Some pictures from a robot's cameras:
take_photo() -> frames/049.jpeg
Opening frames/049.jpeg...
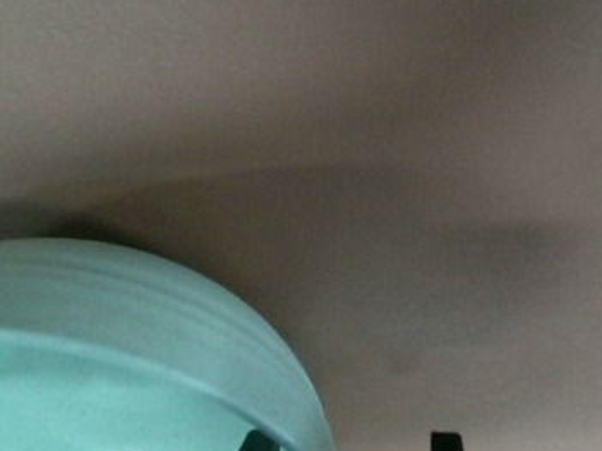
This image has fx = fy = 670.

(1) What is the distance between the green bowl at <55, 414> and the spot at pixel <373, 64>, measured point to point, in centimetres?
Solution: 13.5
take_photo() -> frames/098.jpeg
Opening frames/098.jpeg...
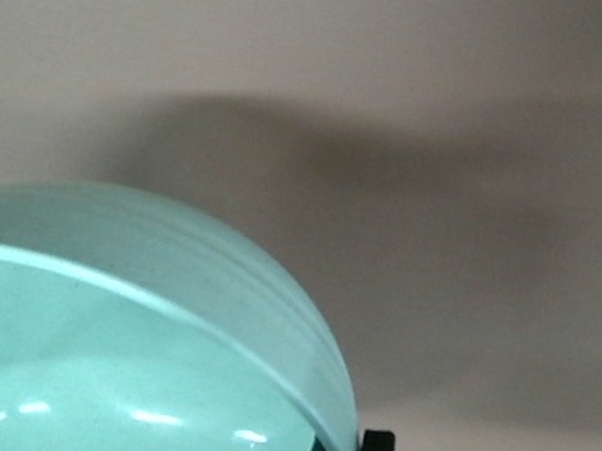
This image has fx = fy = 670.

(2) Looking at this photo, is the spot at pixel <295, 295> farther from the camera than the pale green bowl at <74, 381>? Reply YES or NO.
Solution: NO
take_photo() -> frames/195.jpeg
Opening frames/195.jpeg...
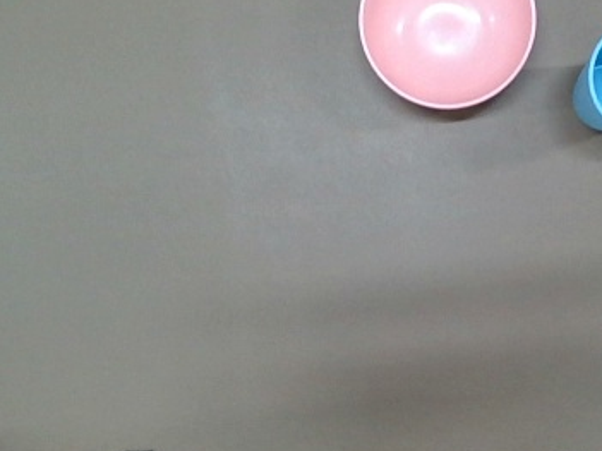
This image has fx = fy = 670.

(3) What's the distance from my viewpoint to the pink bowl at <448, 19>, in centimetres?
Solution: 53.4
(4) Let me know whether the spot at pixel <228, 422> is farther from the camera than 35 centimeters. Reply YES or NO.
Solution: YES
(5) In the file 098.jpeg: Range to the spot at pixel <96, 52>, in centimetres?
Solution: 20.9
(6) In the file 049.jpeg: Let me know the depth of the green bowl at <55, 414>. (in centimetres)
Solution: 20.0
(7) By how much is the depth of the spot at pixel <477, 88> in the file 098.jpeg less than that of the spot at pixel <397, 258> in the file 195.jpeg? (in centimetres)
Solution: 38.2
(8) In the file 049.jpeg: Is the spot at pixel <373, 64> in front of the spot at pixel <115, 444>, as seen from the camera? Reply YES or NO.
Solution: YES
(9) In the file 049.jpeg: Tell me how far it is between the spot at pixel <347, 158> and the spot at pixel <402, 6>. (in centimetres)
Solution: 3.8
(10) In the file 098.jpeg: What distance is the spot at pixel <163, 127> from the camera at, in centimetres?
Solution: 21.7
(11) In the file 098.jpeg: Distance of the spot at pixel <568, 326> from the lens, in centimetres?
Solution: 21.3
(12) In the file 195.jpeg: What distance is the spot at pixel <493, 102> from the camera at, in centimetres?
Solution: 54.0
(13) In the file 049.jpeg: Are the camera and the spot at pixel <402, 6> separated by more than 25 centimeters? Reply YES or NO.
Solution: NO
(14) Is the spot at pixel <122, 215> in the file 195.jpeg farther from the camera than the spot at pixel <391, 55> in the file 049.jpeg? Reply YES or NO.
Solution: YES
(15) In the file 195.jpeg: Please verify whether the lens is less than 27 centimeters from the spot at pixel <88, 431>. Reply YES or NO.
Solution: NO
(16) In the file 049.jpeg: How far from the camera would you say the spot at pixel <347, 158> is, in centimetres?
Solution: 15.6
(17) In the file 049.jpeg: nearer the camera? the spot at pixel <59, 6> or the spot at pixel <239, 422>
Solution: spot at pixel <59, 6>
